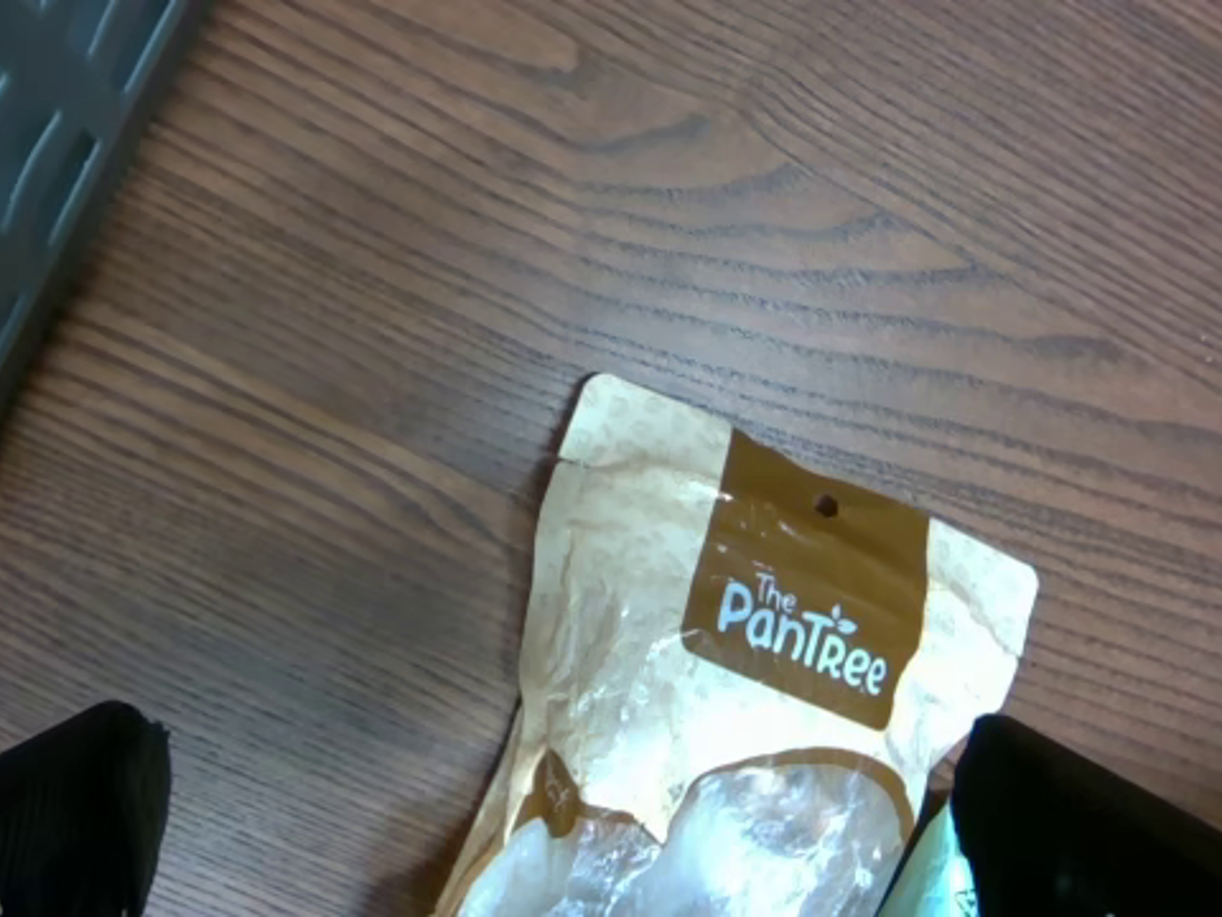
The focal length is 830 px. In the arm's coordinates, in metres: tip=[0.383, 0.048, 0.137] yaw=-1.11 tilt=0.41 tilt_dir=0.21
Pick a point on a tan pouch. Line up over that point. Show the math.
Tan pouch: pixel (777, 627)
Going straight down, the gripper lands at: (492, 549)
Error right in the picture ≈ 0.073 m
Error up in the picture ≈ -0.015 m
Picture right, in the arm's axes = (cos(yaw), sin(yaw)) = (cos(-1.11), sin(-1.11)) = (0.445, -0.896)
Picture up, in the arm's axes = (-sin(yaw), cos(yaw)) = (0.896, 0.445)
Move = error right · picture right + error up · picture up = 0.073 · (0.445, -0.896) + (-0.015) · (0.896, 0.445) = (0.019, -0.072) m
Target = tip + move = (0.383, 0.048) + (0.019, -0.072) = (0.402, -0.024) m
Distance to move = √(0.019² + (-0.072)²) = 0.074 m
Lined up before moving (within 0.02 m)? 0.074 ≥ 0.02, so no
